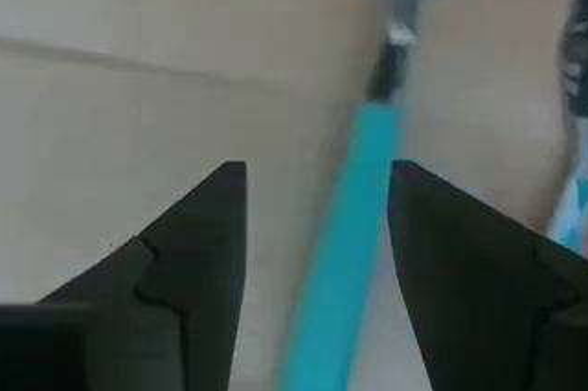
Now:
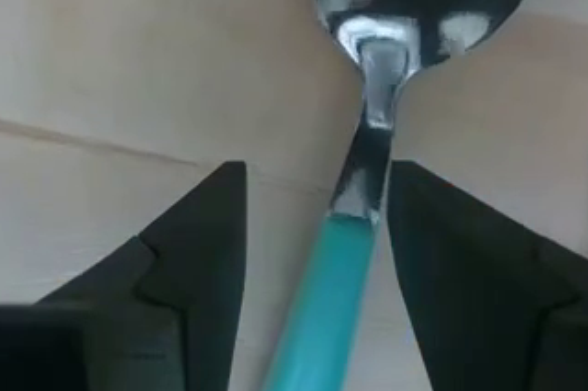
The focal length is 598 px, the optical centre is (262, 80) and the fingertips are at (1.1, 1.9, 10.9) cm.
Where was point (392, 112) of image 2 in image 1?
[412, 25]
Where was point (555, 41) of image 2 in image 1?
out of view
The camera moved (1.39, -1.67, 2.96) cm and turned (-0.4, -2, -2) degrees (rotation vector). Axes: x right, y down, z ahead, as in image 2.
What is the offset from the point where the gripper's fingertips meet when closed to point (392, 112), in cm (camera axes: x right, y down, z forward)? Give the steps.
In image 1: (412, 25)
Lens distortion: small
Corrected for the turn = (412, 25) rotated by (0.4, 2, 2) degrees = (436, 26)
Parallax in y = 26 - 112 = -86 px
Pixels from centre = 26 - 80 = -54 px
Depth = (focal length * move down - pixels from centre * move ahead) / parallax = (598 * (-1.67) - (-54) * 2.96) / (-86) = (-998.66 - (-159.84)) / (-86) = -838.82 / (-86) = 9.8 cm
Right of the camera = (x - centre x) * depth / focal length = (392 - 262) * 9.8 / 598 = 2.1 cm
Down from the camera = (y - centre y) * depth / focal length = (112 - 80) * 9.8 / 598 = 0.5 cm
From the fingertips = (right, down, depth) - fingertips = (2.1, 0.5, 9.8) - (1.1, 1.9, 10.9) = (1.0, -1.4, -1.1) cm
Between the fingers? maybe
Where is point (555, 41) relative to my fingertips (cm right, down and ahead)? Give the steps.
In image 1: out of view, so can't triangulate
Depth by eye ≈ 10.8 cm
Right of the camera = (x - centre x) * depth / focal length = (555 - 262) * 10.8 / 598 = 5.3 cm
Down from the camera = (y - centre y) * depth / focal length = (41 - 80) * 10.8 / 598 = -0.7 cm
From the fingertips = (right, down, depth) - fingertips = (5.3, -0.7, 10.8) - (1.1, 1.9, 10.9) = (4.2, -2.6, -0.1) cm
Between the fingers? no
